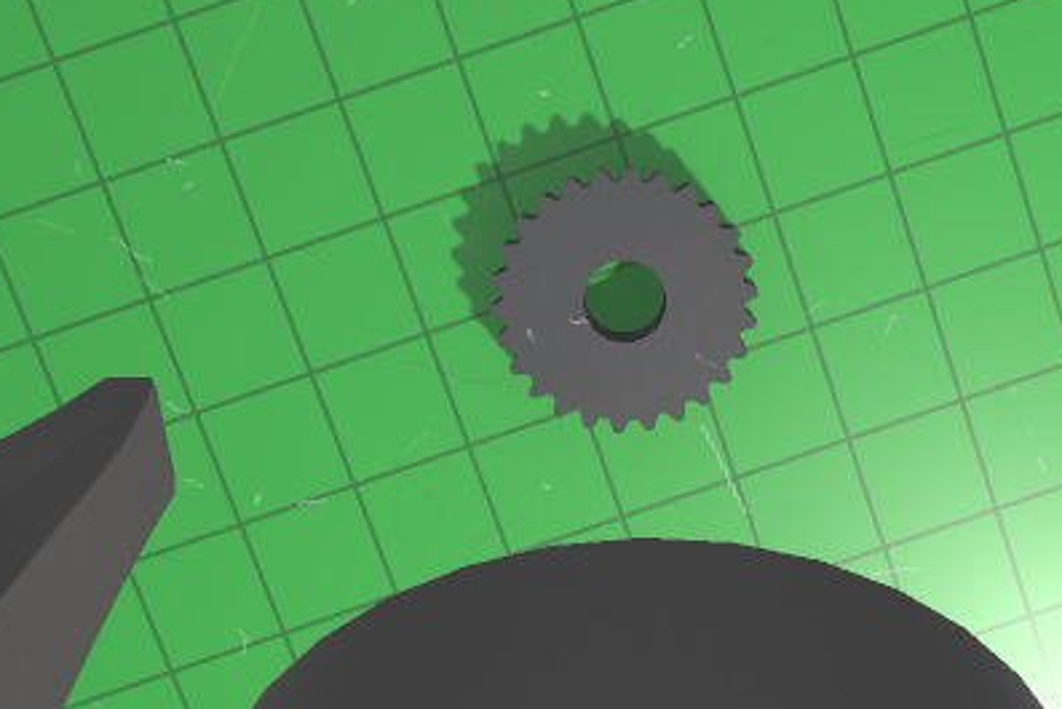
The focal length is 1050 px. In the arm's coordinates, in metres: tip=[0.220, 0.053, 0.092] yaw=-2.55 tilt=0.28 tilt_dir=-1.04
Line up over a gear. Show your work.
Gear: at (603, 354)
Where the gripper would land: (633, 326)
Error right in the picture ≈ -0.004 m
Error up in the picture ≈ -0.003 m
Picture right, in the arm's axes = (cos(yaw), sin(yaw)) = (cos(-2.55), sin(-2.55)) = (-0.830, -0.558)
Picture up, in the arm's axes = (-sin(yaw), cos(yaw)) = (0.558, -0.830)
Move = error right × picture right + error up × picture up = -0.004 × (-0.830, -0.558) + (-0.003) × (0.558, -0.830) = (0.002, 0.005) m
Goal = tip + move = (0.220, 0.053) + (0.002, 0.005) = (0.222, 0.058) m
Distance to move = √(0.002² + 0.005²) = 0.005 m
Lined up already (within 0.02 m)? 0.005 < 0.02, so yes
